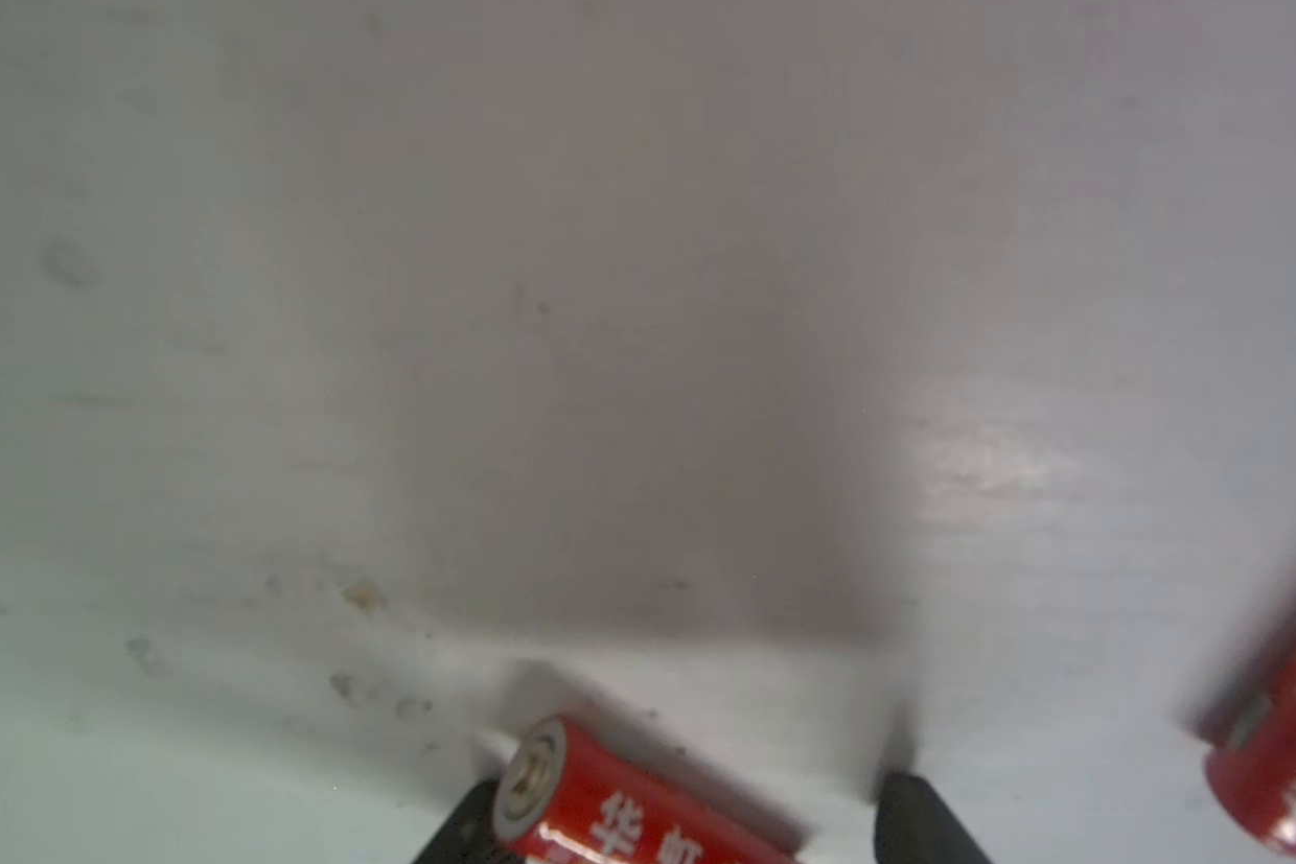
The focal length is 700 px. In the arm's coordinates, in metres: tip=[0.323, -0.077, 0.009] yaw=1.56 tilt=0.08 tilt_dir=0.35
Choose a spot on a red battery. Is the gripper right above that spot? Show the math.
Red battery: pixel (668, 850)
Going straight down, the gripper lands at: (709, 811)
Offset right in the image ~ -0.005 m
Offset up in the image ~ 0.007 m (as if seen from straight overhead; perspective puts the point's pixel below the landing spot)
Image right, in the arm's axes = (cos(yaw), sin(yaw)) = (cos(1.56), sin(1.56)) = (0.011, 1.000)
Image up, in the arm's axes = (-sin(yaw), cos(yaw)) = (-1.000, 0.011)
Move = offset right * image right + offset up * image up = -0.005 * (0.011, 1.000) + 0.007 * (-1.000, 0.011) = (-0.007, -0.005) m
Goal = tip + move = (0.323, -0.077) + (-0.007, -0.005) = (0.316, -0.082) m
Distance to move = sqrt((-0.007)**2 + (-0.005)**2) = 0.009 m
Lined up (within 0.02 m)? 0.009 < 0.02, so yes
